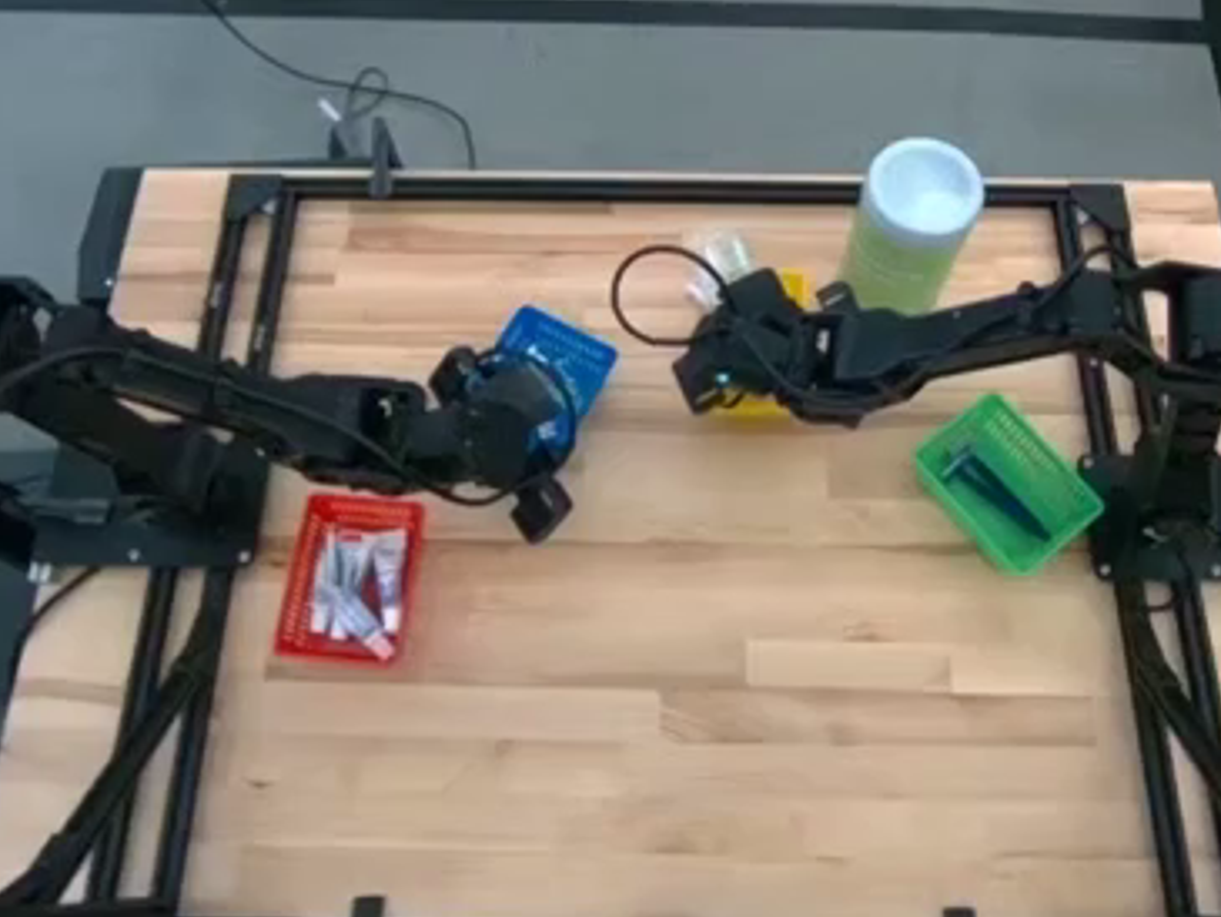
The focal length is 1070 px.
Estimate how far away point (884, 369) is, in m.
0.799
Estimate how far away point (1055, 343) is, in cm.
72.5
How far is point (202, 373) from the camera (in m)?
0.729
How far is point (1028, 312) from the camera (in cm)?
73.5
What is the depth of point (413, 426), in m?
0.790
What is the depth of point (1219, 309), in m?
0.694
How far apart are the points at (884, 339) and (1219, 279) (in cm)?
22.9
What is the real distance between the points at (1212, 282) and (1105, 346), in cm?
8.2
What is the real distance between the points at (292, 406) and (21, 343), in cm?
18.4
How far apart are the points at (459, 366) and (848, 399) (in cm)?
33.5
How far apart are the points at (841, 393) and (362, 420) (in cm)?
36.2
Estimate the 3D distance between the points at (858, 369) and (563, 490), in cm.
26.2
